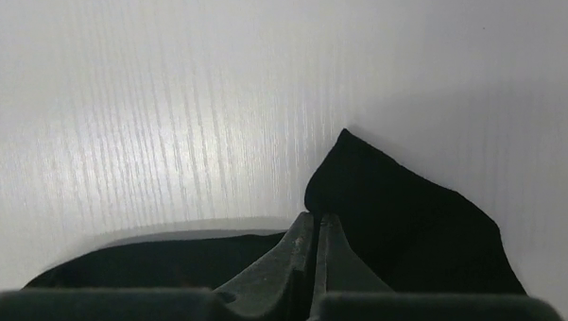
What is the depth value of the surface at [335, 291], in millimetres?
78 millimetres or so.
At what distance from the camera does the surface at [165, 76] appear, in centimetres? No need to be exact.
Roughly 15 centimetres from the viewpoint.
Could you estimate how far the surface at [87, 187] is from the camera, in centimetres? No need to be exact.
Close to 16 centimetres.
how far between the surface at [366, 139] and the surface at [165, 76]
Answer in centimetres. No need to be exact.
Roughly 7 centimetres.
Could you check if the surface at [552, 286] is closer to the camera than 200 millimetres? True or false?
true
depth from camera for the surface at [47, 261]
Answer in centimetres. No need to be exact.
The depth is 17 centimetres.
